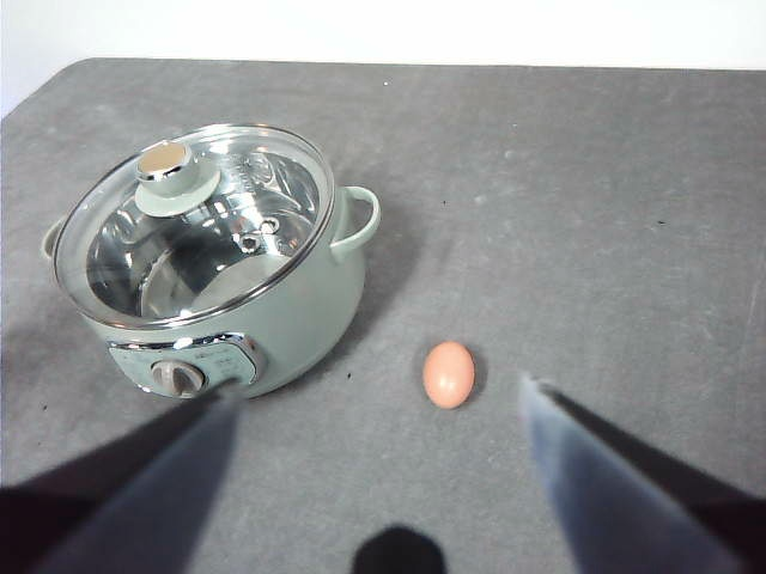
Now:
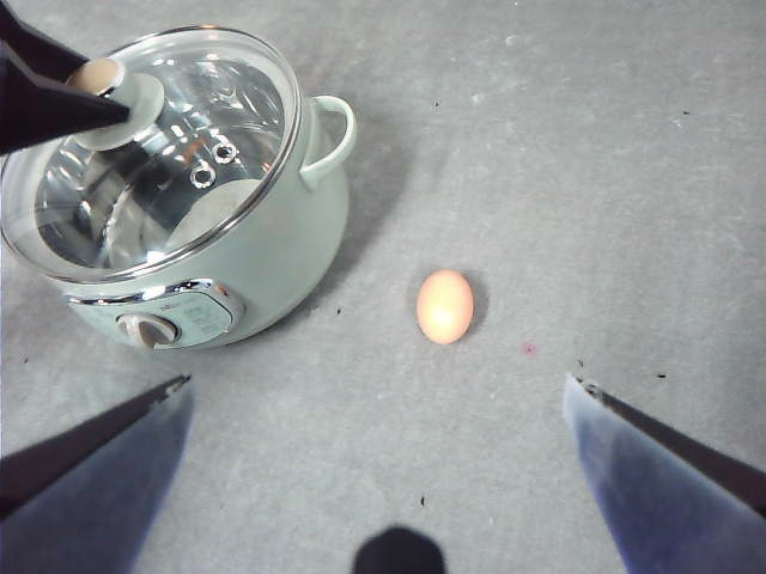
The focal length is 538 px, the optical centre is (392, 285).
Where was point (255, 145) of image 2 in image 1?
[286, 225]
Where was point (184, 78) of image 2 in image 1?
[231, 164]
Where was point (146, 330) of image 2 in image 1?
[178, 377]
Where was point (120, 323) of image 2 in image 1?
[155, 369]
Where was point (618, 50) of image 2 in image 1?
[601, 168]
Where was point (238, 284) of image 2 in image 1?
[265, 340]
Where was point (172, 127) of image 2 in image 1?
[216, 203]
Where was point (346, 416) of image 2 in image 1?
[351, 473]
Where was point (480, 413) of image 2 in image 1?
[478, 475]
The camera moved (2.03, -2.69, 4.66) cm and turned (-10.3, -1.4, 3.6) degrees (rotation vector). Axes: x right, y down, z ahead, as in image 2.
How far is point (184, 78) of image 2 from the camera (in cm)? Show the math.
Match in image 1: (231, 164)
Lens distortion: small
Corrected for the turn = (231, 164) rotated by (10.3, 1.4, -3.6) degrees = (226, 69)
Shift in x = 226 − 184 = 42 px
Pixels from centre = 226 − 392 = -166 px
Depth = (focal length × move right − pixels from centre × move ahead) / shift = (538 × 2.03 − (-166) × 4.66) / 42 = (1092.14 − (-773.56)) / 42 = 1865.7 / 42 = 44.4 cm
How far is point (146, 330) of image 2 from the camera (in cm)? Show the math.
Match in image 1: (178, 377)
Lens distortion: small
Corrected for the turn = (178, 377) rotated by (10.3, 1.4, -3.6) degrees = (199, 292)
Shift in x = 199 − 146 = 53 px
Pixels from centre = 199 − 392 = -193 px
Depth = (focal length × move right − pixels from centre × move ahead) / shift = (538 × 2.03 − (-193) × 4.66) / 53 = (1092.14 − (-899.38)) / 53 = 1991.52 / 53 = 37.6 cm
